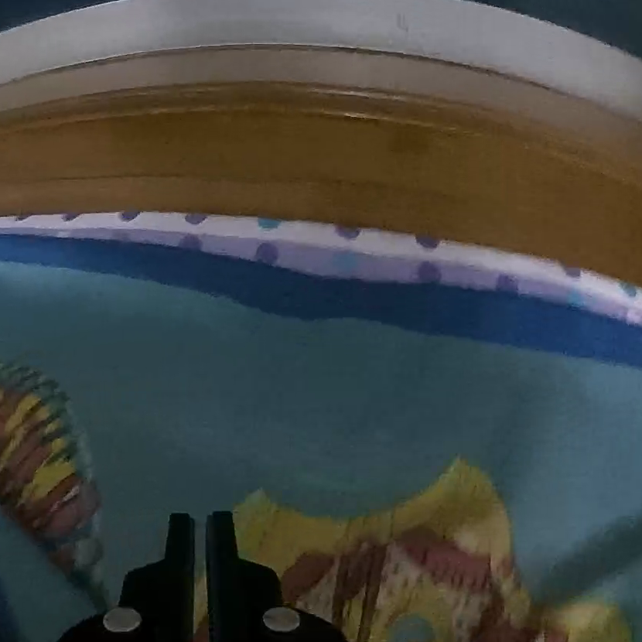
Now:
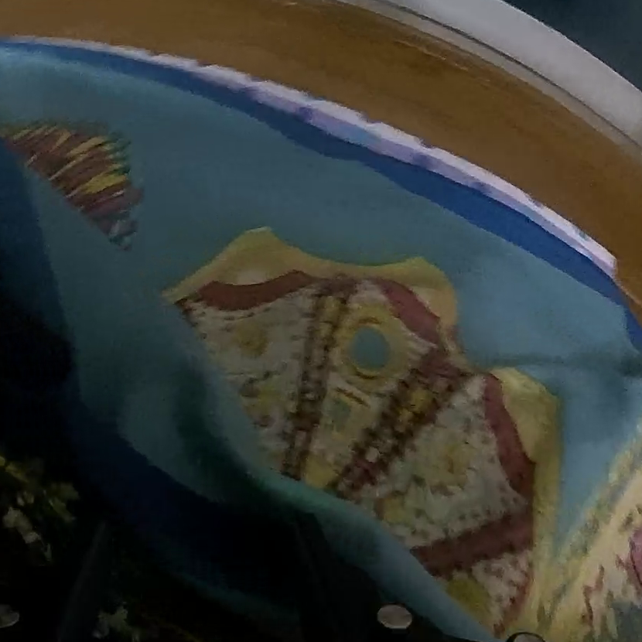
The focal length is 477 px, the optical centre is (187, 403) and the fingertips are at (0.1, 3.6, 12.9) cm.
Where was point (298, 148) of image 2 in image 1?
[272, 321]
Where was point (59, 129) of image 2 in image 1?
out of view
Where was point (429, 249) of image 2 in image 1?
[465, 435]
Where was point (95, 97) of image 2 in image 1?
[18, 314]
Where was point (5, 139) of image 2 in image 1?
out of view
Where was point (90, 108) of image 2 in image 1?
[15, 337]
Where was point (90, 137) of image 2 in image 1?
[22, 396]
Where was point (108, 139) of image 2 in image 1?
[42, 397]
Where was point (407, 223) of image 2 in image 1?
[430, 399]
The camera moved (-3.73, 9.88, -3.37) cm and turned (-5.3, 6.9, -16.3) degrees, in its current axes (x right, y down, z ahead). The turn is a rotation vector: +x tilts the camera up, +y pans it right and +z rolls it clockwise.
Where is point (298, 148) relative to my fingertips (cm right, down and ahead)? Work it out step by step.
Same point in image 1: (272, 321)
Lens distortion: too large to triangulate
Depth ≈ 21.7 cm
Right of the camera ≈ 5.7 cm
Down from the camera ≈ -13.3 cm
Offset = (right, down, depth) - fingertips = (5.7, -13.3, 21.7) - (0.1, 3.6, 12.9) = (5.6, -16.9, 8.8) cm
Between the fingers? no
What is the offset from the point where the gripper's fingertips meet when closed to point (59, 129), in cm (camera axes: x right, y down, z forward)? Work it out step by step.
Same point in image 1: out of view, so can't triangulate
Depth ≈ 21.9 cm
Right of the camera ≈ -6.9 cm
Down from the camera ≈ -14.8 cm
Offset = (right, down, depth) - fingertips = (-6.9, -14.8, 21.9) - (0.1, 3.6, 12.9) = (-7.0, -18.4, 9.0) cm
Between the fingers? no
